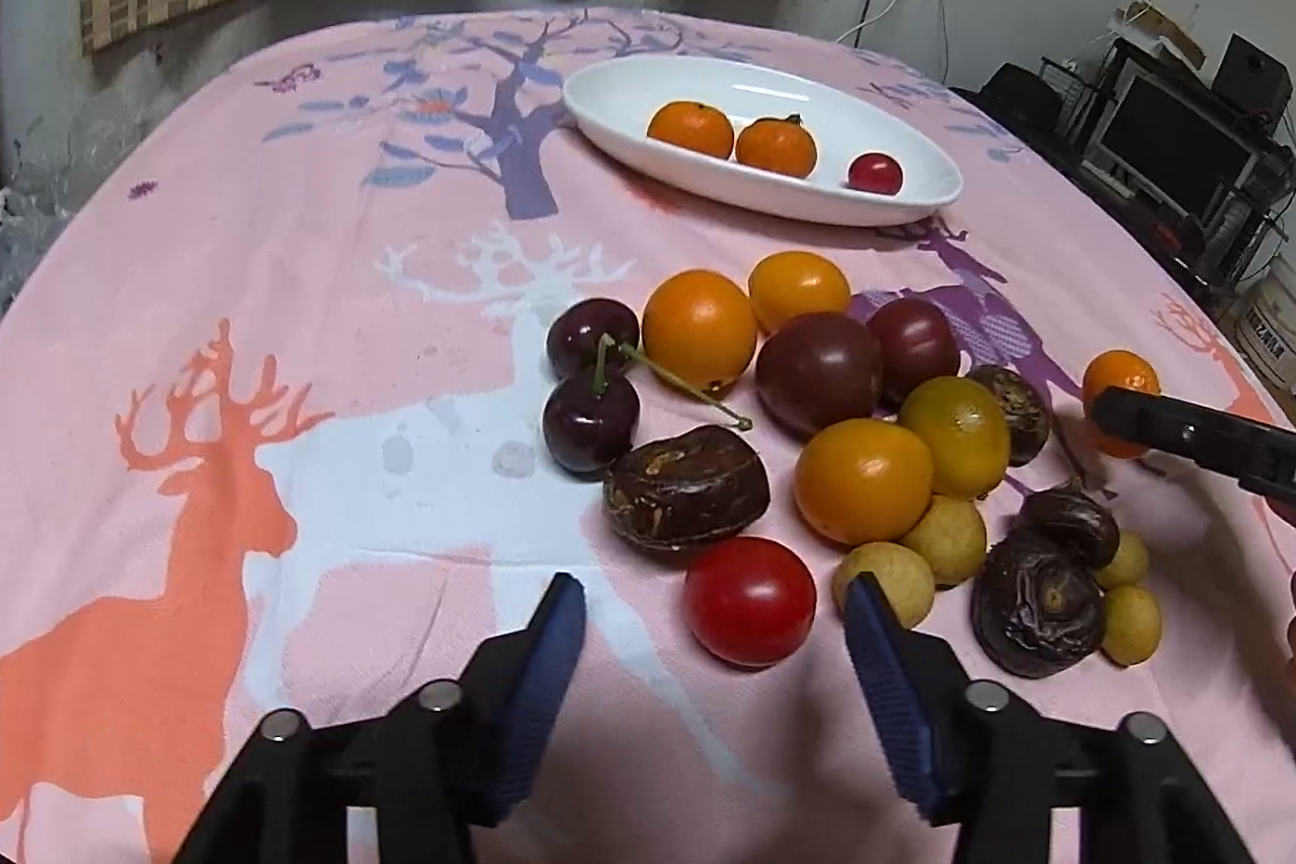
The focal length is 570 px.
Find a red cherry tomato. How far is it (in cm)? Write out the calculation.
Position in the image: (750, 601)
Edge pixels: (683, 589), (814, 615)
Apparent size = sqrt((814 - 683)**2 + (615 - 589)**2) = 134 px
Physical size ~ 3.0 cm
Depth = focal length * physical size / apparent size = 570 * 3.0 / 134 = 12.8 cm
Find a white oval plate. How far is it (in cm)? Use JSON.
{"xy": [620, 103], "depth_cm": 32.4}
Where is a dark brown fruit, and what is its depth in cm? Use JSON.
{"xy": [685, 492], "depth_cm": 12.9}
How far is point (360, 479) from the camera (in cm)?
13.9
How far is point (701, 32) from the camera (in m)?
0.548
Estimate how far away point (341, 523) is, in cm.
12.9
